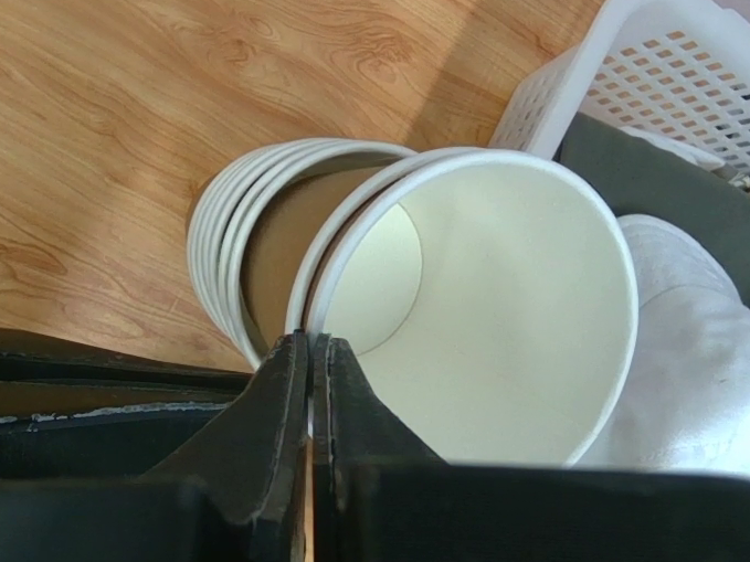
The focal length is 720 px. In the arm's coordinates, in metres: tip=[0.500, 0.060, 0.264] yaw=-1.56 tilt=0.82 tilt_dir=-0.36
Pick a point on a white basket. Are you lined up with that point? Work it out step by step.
White basket: at (677, 73)
Where the gripper would land if it went straight down: (143, 241)
Gap right in the image ≈ 0.272 m
Gap up in the image ≈ 0.087 m
Image right, in the arm's axes = (cos(yaw), sin(yaw)) = (cos(-1.56), sin(-1.56)) = (0.011, -1.000)
Image up, in the arm's axes = (-sin(yaw), cos(yaw)) = (1.000, 0.011)
Move = gap right × image right + gap up × image up = 0.272 × (0.011, -1.000) + 0.087 × (1.000, 0.011) = (0.090, -0.271) m
Target = tip + move = (0.500, 0.060) + (0.090, -0.271) = (0.590, -0.211) m
Distance to move = √(0.090² + (-0.271)²) = 0.286 m
Lined up (within 0.02 m)? 0.286 ≥ 0.02, so no
